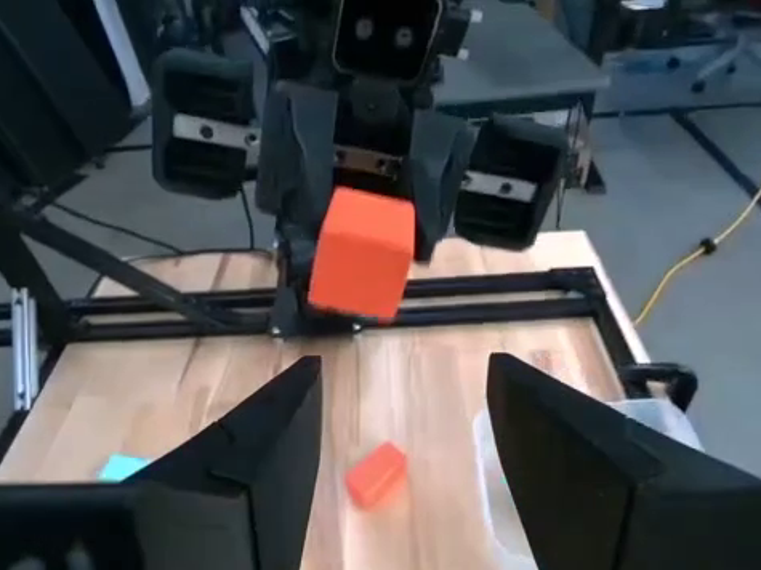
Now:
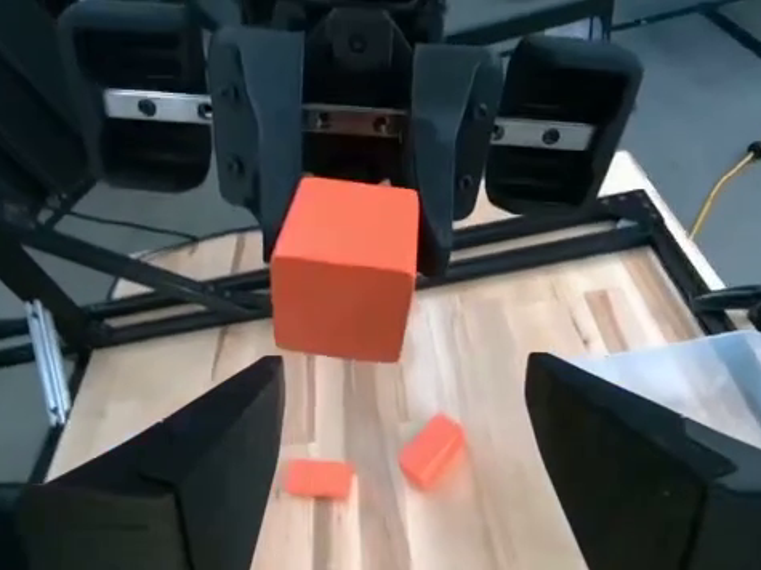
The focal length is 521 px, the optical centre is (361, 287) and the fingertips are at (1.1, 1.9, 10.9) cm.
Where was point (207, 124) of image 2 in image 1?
[248, 149]
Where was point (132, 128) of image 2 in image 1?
[182, 146]
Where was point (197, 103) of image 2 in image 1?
[246, 133]
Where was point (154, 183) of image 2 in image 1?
[200, 191]
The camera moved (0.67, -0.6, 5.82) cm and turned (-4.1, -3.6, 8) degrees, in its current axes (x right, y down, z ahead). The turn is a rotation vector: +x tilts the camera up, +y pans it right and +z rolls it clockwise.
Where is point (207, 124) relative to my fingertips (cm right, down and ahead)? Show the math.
In image 1: (248, 149)
Lens distortion: small
With the camera's turn undone = (248, 149) rotated by (4.1, 3.6, -8) degrees = (259, 126)
Parallax in x = 259 - 207 = 52 px
Pixels from centre = 259 - 361 = -102 px
Depth = (focal length * move right - pixels from centre * move ahead) / parallax = (521 * 0.67 - (-102) * 5.82) / 52 = (349.07 - (-593.64)) / 52 = 942.71 / 52 = 18.1 cm
Right of the camera = (x - centre x) * depth / focal length = (207 - 361) * 18.1 / 521 = -5.4 cm
Down from the camera = (y - centre y) * depth / focal length = (124 - 287) * 18.1 / 521 = -5.7 cm
From the fingertips = (right, down, depth) - fingertips = (-5.4, -5.7, 18.1) - (1.1, 1.9, 10.9) = (-6.5, -7.6, 7.2) cm
If I closed now, would that point be between the fingertips? no
